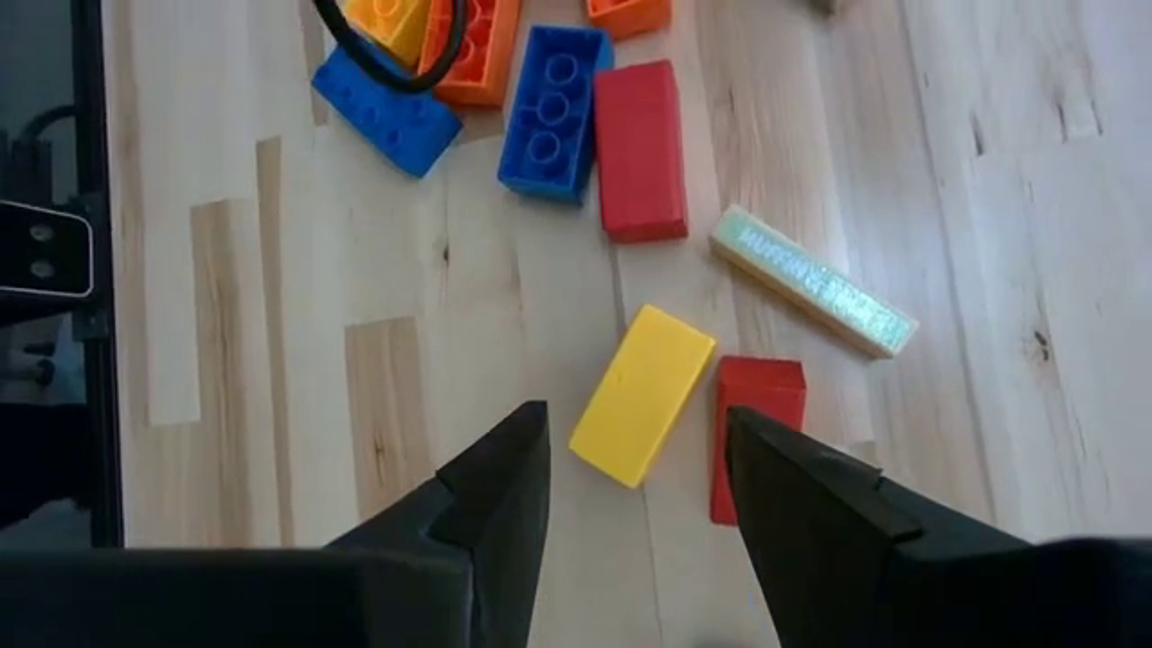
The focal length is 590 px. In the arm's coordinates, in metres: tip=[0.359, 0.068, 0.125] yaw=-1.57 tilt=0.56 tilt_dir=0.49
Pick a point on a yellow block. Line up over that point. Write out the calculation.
Yellow block: at (643, 395)
Going straight down, the gripper lands at: (700, 415)
Error right in the picture ≈ -0.017 m
Error up in the picture ≈ 0.007 m
Picture right, in the arm's axes = (cos(yaw), sin(yaw)) = (cos(-1.57), sin(-1.57)) = (0.001, -1.000)
Picture up, in the arm's axes = (-sin(yaw), cos(yaw)) = (1.000, 0.001)
Move = error right * picture right + error up * picture up = -0.017 * (0.001, -1.000) + 0.007 * (1.000, 0.001) = (0.007, 0.017) m
Target = tip + move = (0.359, 0.068) + (0.007, 0.017) = (0.366, 0.085) m
Length of the move = sqrt(0.007^2 + 0.017^2) = 0.018 m
Lined up before the move (within 0.02 m)? 0.018 < 0.02, so yes
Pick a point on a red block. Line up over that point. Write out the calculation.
Red block: at (762, 384)
Going straight down, the gripper lands at: (700, 415)
Error right in the picture ≈ 0.023 m
Error up in the picture ≈ 0.011 m
Picture right, in the arm's axes = (cos(yaw), sin(yaw)) = (cos(-1.57), sin(-1.57)) = (0.001, -1.000)
Picture up, in the arm's axes = (-sin(yaw), cos(yaw)) = (1.000, 0.001)
Move = error right * picture right + error up * picture up = 0.023 * (0.001, -1.000) + 0.011 * (1.000, 0.001) = (0.011, -0.023) m
Target = tip + move = (0.359, 0.068) + (0.011, -0.023) = (0.370, 0.045) m
Length of the move = sqrt(0.011^2 + (-0.023)^2) = 0.025 m
Lined up before the move (within 0.02 m)? 0.025 >= 0.02, so no
